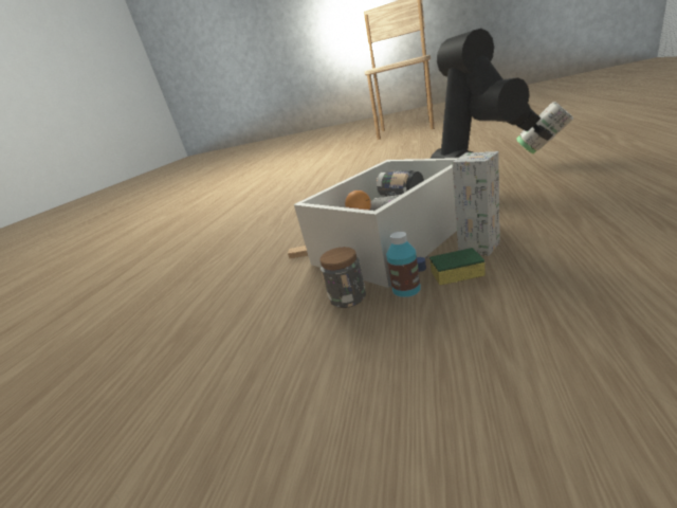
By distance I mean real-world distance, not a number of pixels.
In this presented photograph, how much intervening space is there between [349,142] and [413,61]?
28.32 inches

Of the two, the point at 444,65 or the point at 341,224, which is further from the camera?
the point at 444,65

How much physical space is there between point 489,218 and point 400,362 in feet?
1.245

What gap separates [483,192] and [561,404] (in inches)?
16.43

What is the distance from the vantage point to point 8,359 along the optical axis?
2.646ft

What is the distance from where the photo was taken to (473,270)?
682 millimetres

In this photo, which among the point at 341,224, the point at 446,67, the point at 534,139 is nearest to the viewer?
the point at 341,224

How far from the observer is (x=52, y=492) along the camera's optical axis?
46.1 centimetres

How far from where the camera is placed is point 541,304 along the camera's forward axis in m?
0.582

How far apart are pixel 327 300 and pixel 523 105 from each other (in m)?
0.739

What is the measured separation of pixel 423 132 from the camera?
7.693 feet

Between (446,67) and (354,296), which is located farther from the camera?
(446,67)

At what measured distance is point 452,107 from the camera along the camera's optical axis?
986mm

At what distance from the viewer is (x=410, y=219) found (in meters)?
0.742

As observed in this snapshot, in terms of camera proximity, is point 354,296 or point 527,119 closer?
point 354,296

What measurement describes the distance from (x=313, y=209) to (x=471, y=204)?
34.6cm

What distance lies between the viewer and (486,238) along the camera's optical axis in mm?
739

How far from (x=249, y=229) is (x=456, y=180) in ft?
2.693

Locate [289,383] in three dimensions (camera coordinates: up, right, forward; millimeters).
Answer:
(-207, -79, 545)

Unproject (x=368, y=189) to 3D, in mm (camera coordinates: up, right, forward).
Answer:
(188, 88, 999)

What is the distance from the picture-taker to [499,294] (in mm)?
629

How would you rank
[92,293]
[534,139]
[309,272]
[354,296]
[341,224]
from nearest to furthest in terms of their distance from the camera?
1. [354,296]
2. [341,224]
3. [309,272]
4. [92,293]
5. [534,139]

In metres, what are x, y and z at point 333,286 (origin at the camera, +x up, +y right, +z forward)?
(-0.064, -0.009, 0.672)
